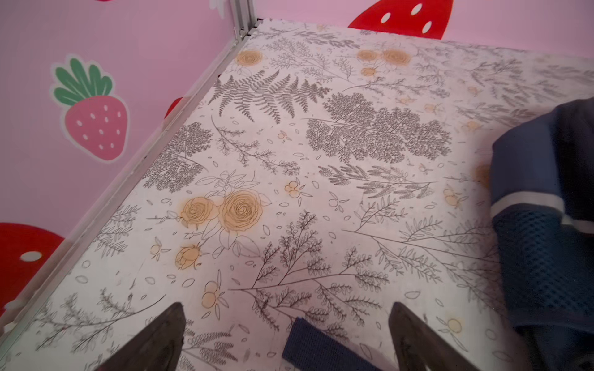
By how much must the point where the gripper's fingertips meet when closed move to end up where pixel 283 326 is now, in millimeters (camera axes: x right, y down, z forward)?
(-3, 36, 52)

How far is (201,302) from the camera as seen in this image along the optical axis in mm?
155

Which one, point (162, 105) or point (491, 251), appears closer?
point (491, 251)

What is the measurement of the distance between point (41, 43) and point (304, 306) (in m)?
0.29

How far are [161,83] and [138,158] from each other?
0.338 ft

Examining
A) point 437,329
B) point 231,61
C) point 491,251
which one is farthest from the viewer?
point 231,61

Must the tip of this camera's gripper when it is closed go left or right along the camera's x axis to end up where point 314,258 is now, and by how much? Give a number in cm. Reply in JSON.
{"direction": "right", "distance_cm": 2.2}

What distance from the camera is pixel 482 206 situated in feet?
0.60

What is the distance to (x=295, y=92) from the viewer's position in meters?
0.27

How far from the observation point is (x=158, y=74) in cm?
27.2

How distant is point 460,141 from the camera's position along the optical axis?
0.22m

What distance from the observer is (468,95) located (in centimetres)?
25.5

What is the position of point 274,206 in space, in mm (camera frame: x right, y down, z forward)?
(-13, 10, 191)

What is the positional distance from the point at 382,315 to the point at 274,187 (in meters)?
0.13

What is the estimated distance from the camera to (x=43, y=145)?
185 mm

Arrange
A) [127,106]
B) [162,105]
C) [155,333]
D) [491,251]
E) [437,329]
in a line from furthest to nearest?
[162,105], [127,106], [491,251], [437,329], [155,333]

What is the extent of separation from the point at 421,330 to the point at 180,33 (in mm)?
390

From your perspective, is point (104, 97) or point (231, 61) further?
point (231, 61)

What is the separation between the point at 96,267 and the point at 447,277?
0.28 metres

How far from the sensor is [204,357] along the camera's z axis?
0.451ft

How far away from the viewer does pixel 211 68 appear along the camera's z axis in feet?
1.11

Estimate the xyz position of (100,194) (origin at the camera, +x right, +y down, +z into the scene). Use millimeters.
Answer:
(-214, -1, 236)

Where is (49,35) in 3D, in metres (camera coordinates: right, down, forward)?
(-0.200, -0.126, 0.174)

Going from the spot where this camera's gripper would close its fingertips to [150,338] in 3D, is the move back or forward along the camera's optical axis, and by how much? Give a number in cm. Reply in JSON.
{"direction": "back", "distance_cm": 2.8}

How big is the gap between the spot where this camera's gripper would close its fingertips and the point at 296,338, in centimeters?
6.3

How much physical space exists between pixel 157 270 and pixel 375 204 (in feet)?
0.63

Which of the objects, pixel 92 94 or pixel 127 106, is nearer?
pixel 92 94
